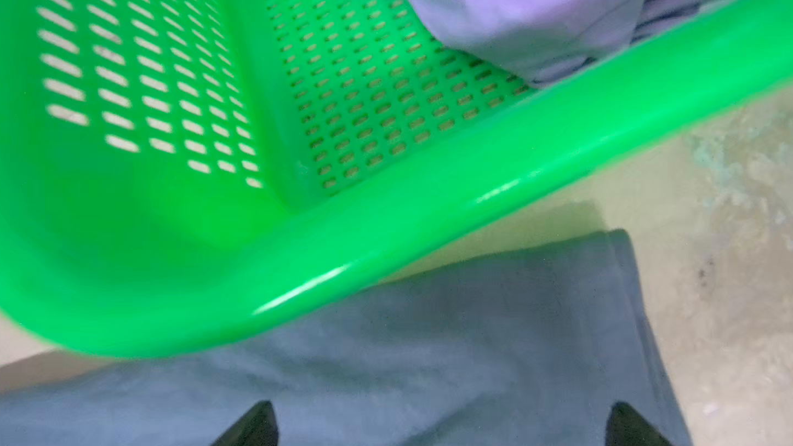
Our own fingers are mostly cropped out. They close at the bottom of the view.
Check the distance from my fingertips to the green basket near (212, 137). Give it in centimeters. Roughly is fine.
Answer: 13 centimeters.
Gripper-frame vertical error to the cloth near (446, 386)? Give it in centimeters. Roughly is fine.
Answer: Down: 3 centimeters.
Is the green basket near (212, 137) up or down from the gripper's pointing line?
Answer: Up.
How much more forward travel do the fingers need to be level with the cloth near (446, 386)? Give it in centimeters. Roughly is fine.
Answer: 4 centimeters.
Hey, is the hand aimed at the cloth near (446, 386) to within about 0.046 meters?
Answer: Yes.
